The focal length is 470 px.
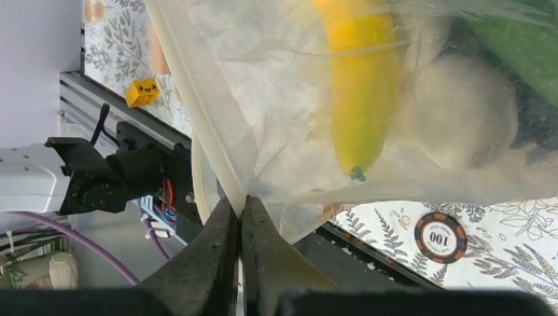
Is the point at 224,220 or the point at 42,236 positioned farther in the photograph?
the point at 42,236

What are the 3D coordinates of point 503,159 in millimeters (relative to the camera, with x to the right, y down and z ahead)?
(131, 0, 283)

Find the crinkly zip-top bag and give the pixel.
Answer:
[267, 12]

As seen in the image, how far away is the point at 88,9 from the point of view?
665 mm

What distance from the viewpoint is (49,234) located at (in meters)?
0.860

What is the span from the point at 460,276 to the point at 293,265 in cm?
31.0

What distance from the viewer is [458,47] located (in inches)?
10.51

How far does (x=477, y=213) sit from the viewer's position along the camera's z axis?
34.3 cm

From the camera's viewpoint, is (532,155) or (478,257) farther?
(478,257)

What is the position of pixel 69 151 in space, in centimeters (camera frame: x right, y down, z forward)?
(-23.5, -0.7, 50.4)

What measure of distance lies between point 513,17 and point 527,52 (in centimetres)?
2.0

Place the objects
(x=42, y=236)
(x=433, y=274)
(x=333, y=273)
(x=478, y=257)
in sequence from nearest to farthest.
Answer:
1. (x=478, y=257)
2. (x=433, y=274)
3. (x=333, y=273)
4. (x=42, y=236)

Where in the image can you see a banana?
(348,33)

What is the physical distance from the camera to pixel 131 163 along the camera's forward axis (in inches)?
22.09

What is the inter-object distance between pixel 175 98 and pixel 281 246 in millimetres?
487

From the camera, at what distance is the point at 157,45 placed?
1.819 feet

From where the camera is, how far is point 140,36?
1.916ft

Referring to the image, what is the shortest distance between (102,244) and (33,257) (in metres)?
0.187

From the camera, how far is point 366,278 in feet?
1.376
